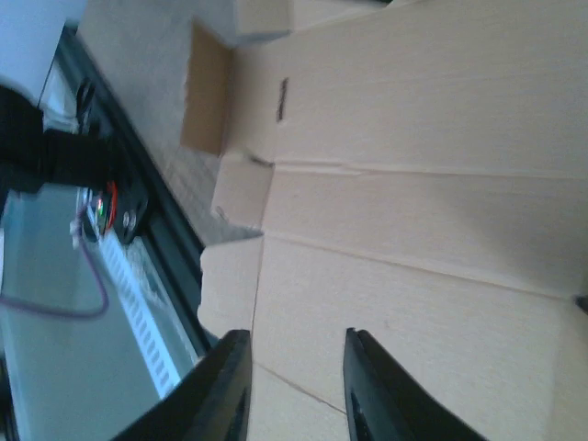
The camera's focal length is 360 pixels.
Question: Along the viewing direction, how far away is pixel (415, 219)? Give it in inches. No need to be exact. Answer in a sentence.
Answer: From the viewpoint of this photo, pixel (415, 219) is 7 inches away.

Question: Looking at this photo, what's the depth of pixel (299, 367)? Give it in inches. No need to be exact. Answer in a sentence.
Answer: Pixel (299, 367) has a depth from the camera of 9 inches.

Question: Say which is nearer to the lens: pixel (24, 313) or pixel (434, 298). Answer in a sentence.
Answer: Of the two, pixel (24, 313) and pixel (434, 298), the one nearest the camera is pixel (434, 298).

Question: Estimate how far from the lens pixel (269, 373) is. Give it in inches. No need to be exact. Answer in a sentence.
Answer: The distance from the camera to pixel (269, 373) is 10 inches.

Question: how far away is pixel (415, 321) from the camera in this shot
Give it in inches. No need to be exact. Answer in a sentence.
Answer: Pixel (415, 321) has a depth from the camera of 7 inches.

Question: Is the separation between pixel (109, 316) and the camera under 10 inches? Yes or no?
Answer: No.

